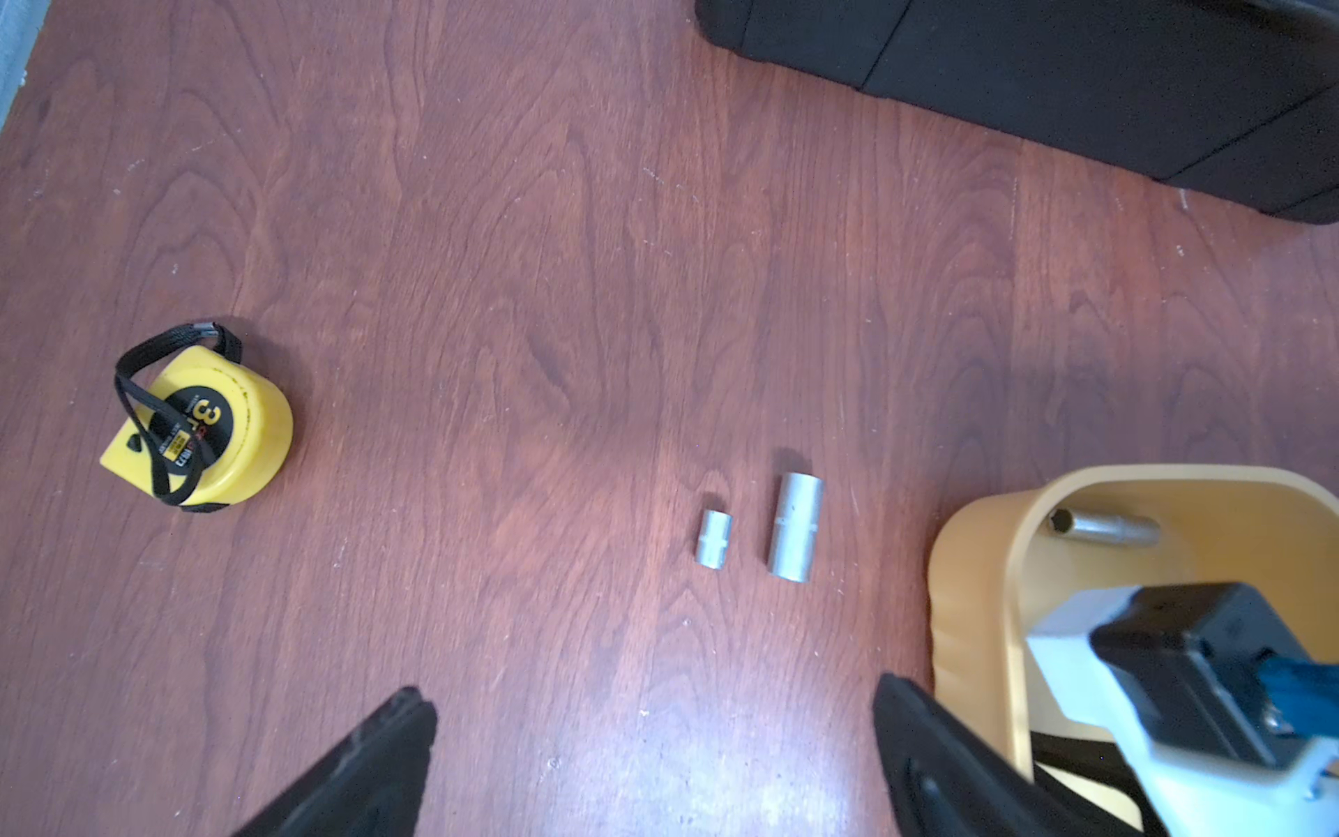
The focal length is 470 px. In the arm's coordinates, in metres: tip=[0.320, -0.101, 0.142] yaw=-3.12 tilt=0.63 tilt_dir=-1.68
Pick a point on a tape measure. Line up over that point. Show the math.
Tape measure: at (196, 428)
Where the gripper would land: (634, 587)
Error right in the picture ≈ -0.178 m
Error up in the picture ≈ 0.066 m
Picture right, in the arm's axes = (cos(yaw), sin(yaw)) = (cos(-3.12), sin(-3.12)) = (-1.000, -0.022)
Picture up, in the arm's axes = (-sin(yaw), cos(yaw)) = (0.022, -1.000)
Move = error right × picture right + error up × picture up = -0.178 × (-1.000, -0.022) + 0.066 × (0.022, -1.000) = (0.179, -0.062) m
Target = tip + move = (0.320, -0.101) + (0.179, -0.062) = (0.499, -0.163) m
Distance to move = √(0.179² + (-0.062)²) = 0.189 m
Lined up already (within 0.02 m)? 0.189 ≥ 0.02, so no
